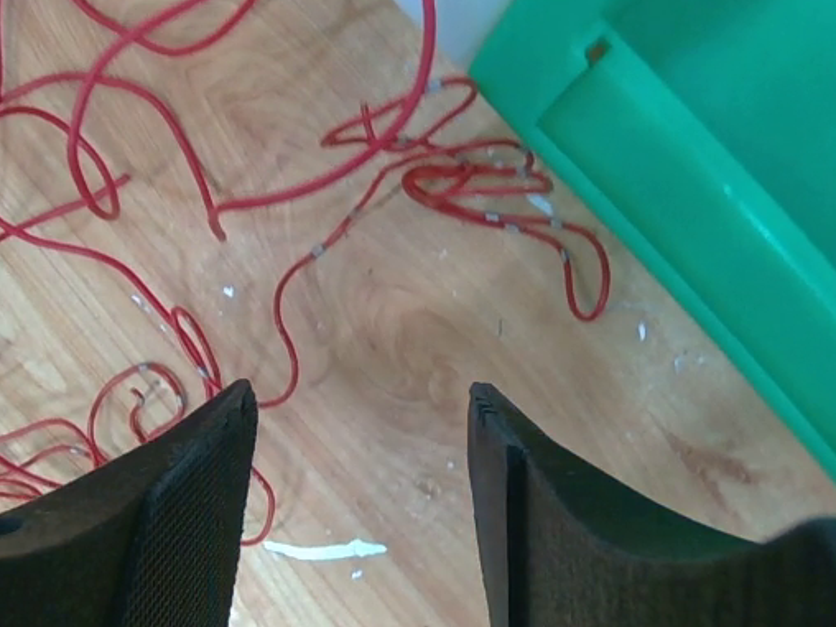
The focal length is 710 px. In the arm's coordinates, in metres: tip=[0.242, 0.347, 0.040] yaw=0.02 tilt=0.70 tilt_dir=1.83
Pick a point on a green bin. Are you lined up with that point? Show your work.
Green bin: pixel (797, 84)
Going straight down, the gripper lands at: (388, 366)
Offset right in the picture ≈ 0.084 m
Offset up in the picture ≈ 0.064 m
Picture right, in the arm's axes = (cos(yaw), sin(yaw)) = (cos(0.02), sin(0.02)) = (1.000, 0.020)
Picture up, in the arm's axes = (-sin(yaw), cos(yaw)) = (-0.020, 1.000)
Move = offset right · picture right + offset up · picture up = 0.084 · (1.000, 0.020) + 0.064 · (-0.020, 1.000) = (0.083, 0.066) m
New position = tip + move = (0.242, 0.347) + (0.083, 0.066) = (0.325, 0.413) m
Length of the move = √(0.083² + 0.066²) = 0.106 m
Lined up (within 0.02 m)? 0.106 ≥ 0.02, so no
